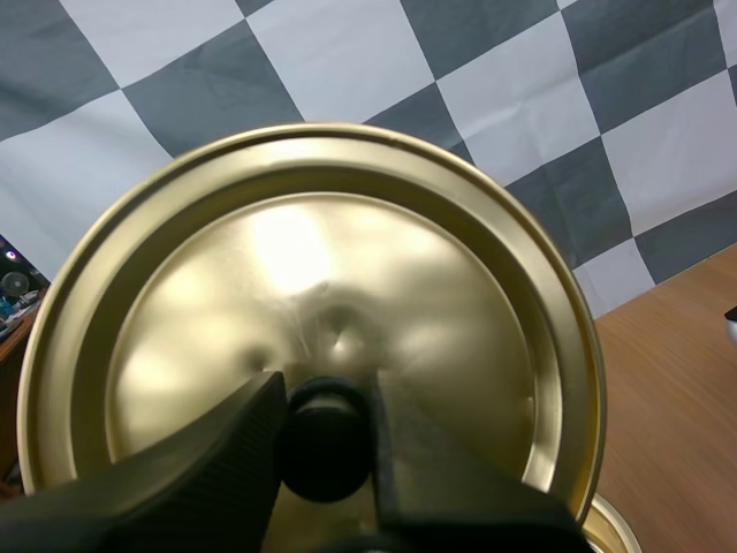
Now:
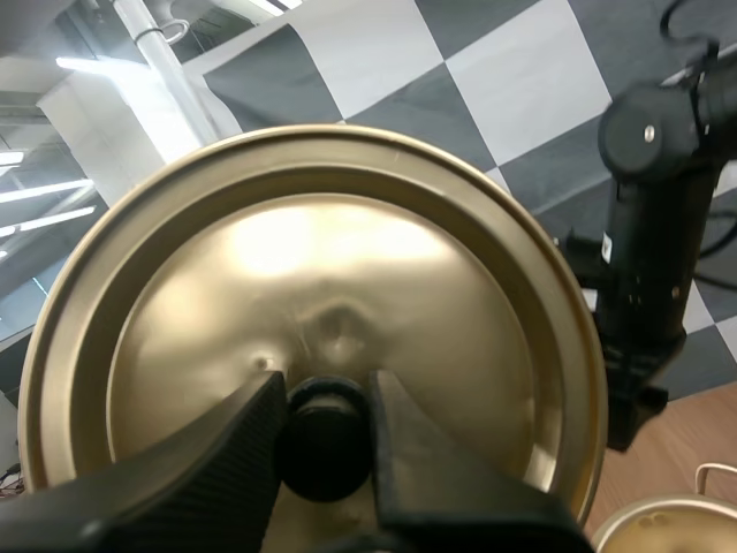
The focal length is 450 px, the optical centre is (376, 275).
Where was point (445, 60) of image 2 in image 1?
[245, 17]
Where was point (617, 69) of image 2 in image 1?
[435, 38]
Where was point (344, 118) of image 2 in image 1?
[121, 87]
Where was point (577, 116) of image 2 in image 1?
[399, 89]
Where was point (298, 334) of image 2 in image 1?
moved
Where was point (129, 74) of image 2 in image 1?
out of view
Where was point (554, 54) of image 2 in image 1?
[370, 17]
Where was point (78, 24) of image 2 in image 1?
out of view
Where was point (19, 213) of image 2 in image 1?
out of view
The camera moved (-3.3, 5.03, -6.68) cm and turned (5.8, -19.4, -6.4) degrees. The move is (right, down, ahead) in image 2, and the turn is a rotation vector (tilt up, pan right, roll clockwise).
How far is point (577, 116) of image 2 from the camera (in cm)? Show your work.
Same point in image 1: (399, 89)
Lens distortion: small
Corrected for the turn = (399, 89) rotated by (-5.8, 19.4, 6.4) degrees = (577, 140)
Parallax in y = 140 - 116 = 24 px
Pixels from centre = 140 - 275 = -135 px
Depth = (focal length * move down - pixels from centre * move ahead) / parallax = (450 * 5.03 - (-135) * (-6.68)) / 24 = (2263.5 - 901.8) / 24 = 1361.7 / 24 = 56.7 cm
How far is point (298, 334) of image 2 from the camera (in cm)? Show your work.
Same point in image 1: it moved, so can't triangulate
Depth ~ 14.0 cm
